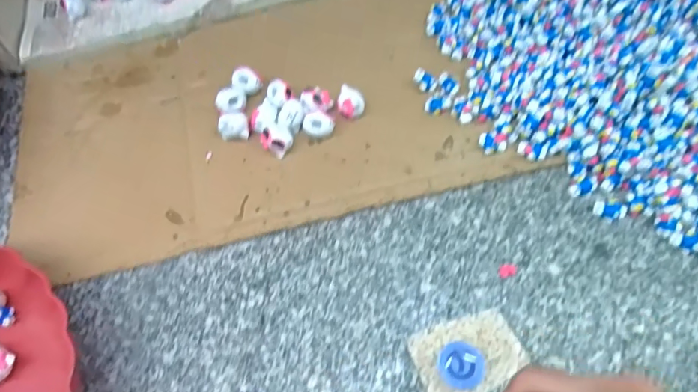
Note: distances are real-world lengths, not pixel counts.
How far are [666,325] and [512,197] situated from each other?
139 millimetres

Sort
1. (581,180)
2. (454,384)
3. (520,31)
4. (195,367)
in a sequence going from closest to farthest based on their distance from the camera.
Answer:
1. (454,384)
2. (195,367)
3. (581,180)
4. (520,31)

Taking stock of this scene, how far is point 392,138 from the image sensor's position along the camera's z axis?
407 mm

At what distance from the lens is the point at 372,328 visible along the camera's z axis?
342 mm

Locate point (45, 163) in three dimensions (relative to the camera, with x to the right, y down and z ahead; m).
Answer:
(-0.266, -0.028, 0.418)

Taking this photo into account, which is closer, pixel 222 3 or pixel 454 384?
pixel 454 384

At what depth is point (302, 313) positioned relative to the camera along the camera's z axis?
1.150 feet

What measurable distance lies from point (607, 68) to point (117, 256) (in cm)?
41.9

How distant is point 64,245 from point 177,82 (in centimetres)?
17.7

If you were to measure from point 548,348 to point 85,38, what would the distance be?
0.500 metres

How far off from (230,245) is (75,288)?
0.123 m

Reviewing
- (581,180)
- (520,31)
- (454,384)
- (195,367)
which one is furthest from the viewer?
(520,31)

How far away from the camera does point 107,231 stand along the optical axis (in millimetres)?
384

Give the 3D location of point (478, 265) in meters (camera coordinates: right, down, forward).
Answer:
(0.099, 0.053, 0.359)

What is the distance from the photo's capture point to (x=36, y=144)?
0.431 m

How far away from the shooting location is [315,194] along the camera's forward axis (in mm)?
386

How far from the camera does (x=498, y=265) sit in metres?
0.357

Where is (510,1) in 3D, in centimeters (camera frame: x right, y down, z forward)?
(14.9, -18.0, 43.7)

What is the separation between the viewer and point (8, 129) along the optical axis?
17.41 inches

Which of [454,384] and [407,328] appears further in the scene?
[407,328]

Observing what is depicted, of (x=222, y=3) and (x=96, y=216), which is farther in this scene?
(x=222, y=3)

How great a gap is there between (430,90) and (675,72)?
18.9 centimetres

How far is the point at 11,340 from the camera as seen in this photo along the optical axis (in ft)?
1.165
